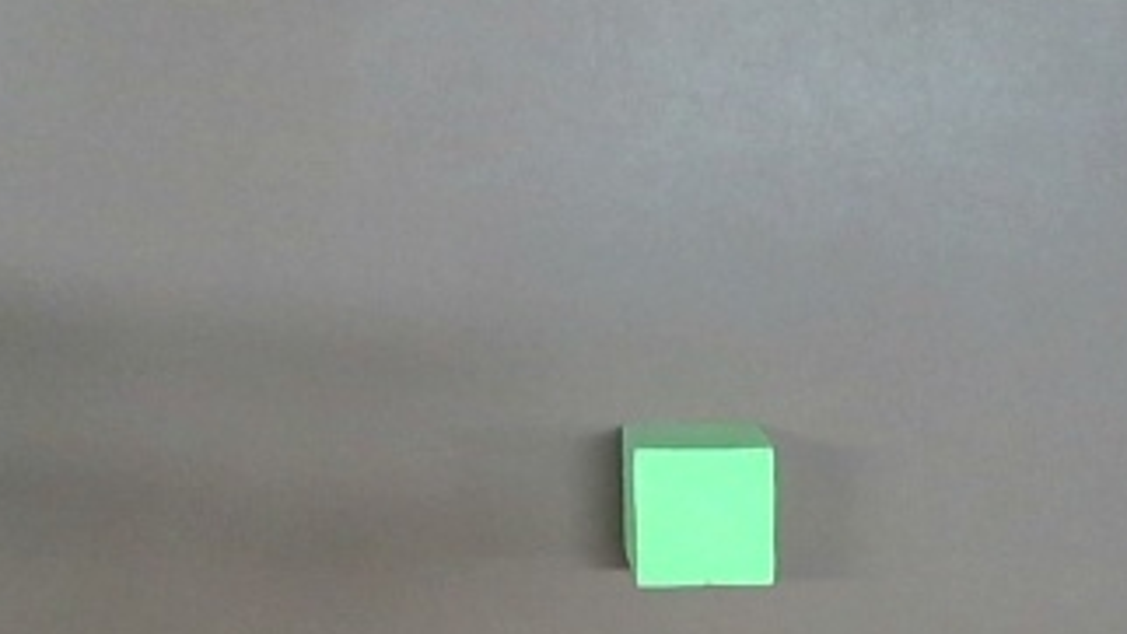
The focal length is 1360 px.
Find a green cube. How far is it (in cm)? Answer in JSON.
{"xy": [694, 478], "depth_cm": 56.7}
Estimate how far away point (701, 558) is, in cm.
57.1
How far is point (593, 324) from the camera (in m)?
0.619
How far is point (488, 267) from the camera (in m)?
0.616
